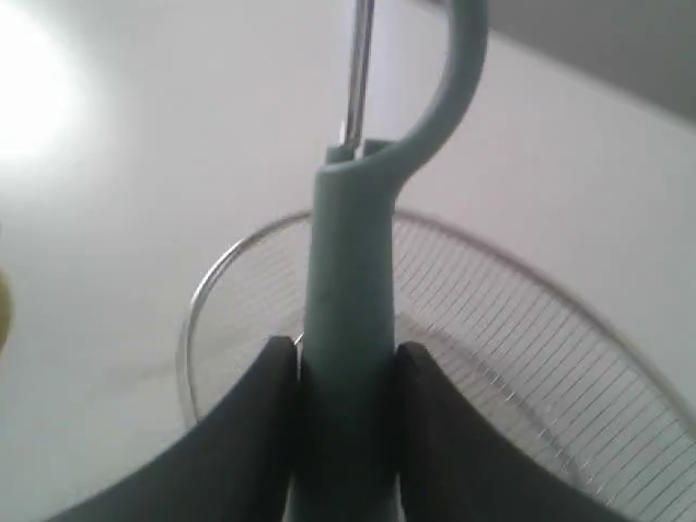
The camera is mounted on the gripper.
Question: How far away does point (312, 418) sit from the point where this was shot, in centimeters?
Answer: 10.5 cm

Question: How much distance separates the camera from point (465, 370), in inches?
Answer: 13.0 in

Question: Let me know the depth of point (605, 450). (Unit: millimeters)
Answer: 294 mm

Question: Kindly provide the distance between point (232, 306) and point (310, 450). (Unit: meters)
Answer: 0.274 m

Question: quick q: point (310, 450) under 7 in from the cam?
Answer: yes

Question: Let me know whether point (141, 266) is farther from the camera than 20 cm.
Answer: yes

